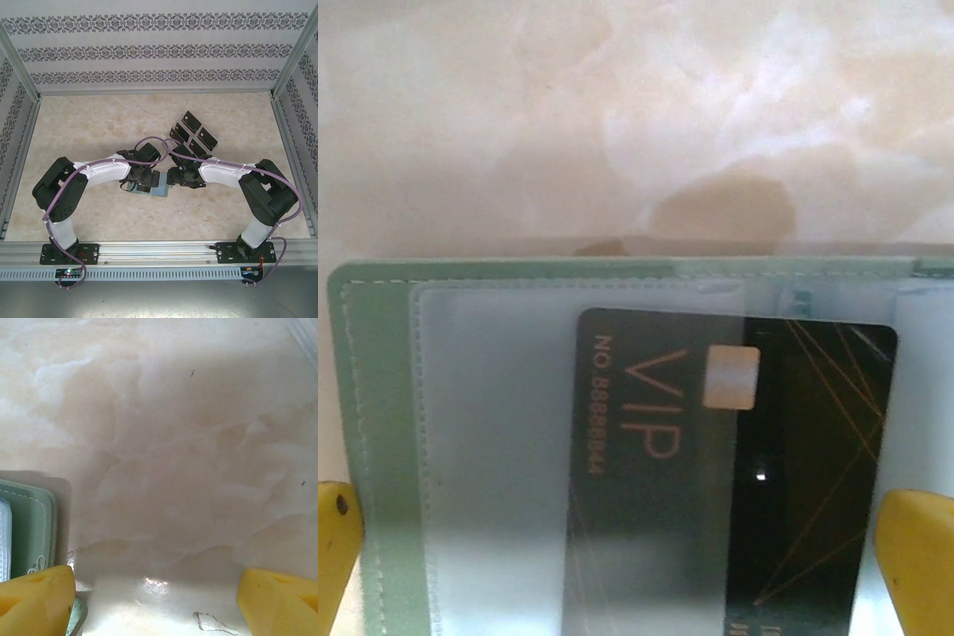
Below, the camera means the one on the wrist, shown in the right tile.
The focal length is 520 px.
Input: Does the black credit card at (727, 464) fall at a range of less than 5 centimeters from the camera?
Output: No
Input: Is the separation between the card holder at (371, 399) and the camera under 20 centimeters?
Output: Yes
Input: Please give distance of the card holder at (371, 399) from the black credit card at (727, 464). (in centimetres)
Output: 6.6 centimeters
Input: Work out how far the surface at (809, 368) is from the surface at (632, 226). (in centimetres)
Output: 3.9 centimeters
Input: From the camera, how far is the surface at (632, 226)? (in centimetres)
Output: 9.3 centimeters
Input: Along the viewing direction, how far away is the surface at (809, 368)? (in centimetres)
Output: 9.1 centimeters
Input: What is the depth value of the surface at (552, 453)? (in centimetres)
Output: 9.4 centimeters
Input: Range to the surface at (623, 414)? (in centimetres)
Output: 9.2 centimeters
